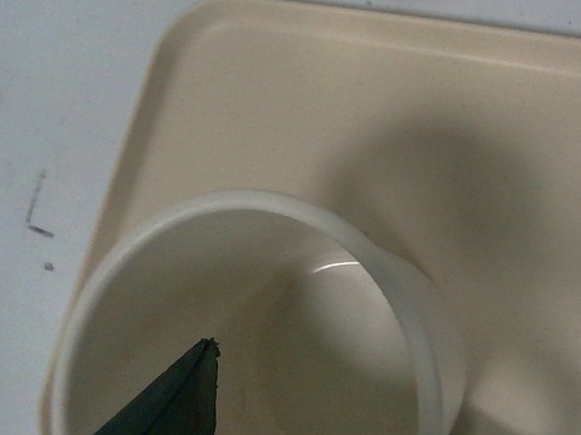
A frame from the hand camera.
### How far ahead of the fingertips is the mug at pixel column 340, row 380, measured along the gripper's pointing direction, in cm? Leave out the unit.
5.7

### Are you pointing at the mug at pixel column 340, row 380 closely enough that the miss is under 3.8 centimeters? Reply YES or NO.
NO.

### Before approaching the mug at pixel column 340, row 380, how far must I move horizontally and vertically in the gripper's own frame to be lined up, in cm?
left: 1.6 / down: 7.1

